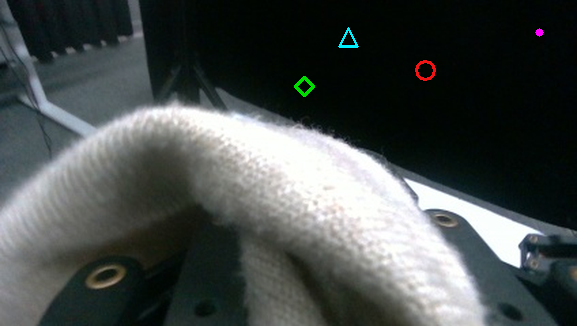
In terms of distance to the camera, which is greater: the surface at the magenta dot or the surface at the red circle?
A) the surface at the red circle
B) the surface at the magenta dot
A
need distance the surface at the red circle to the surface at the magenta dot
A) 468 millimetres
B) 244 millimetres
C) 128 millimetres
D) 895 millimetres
B
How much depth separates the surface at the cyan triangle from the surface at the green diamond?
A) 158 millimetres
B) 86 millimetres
A
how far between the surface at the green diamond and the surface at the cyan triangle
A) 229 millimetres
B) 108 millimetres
A
